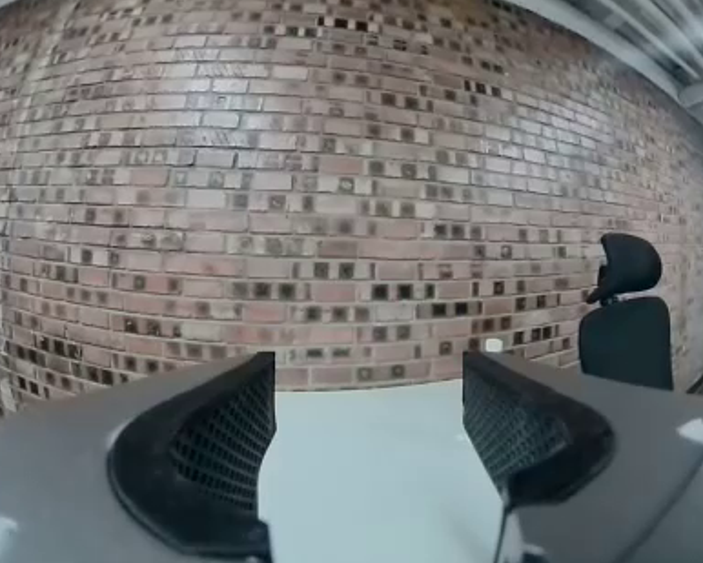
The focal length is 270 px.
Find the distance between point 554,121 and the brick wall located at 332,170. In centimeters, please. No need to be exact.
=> 93 cm
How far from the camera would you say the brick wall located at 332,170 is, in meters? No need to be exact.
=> 0.71 m
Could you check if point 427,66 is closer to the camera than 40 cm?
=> No
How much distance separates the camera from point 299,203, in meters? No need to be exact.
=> 0.71 m
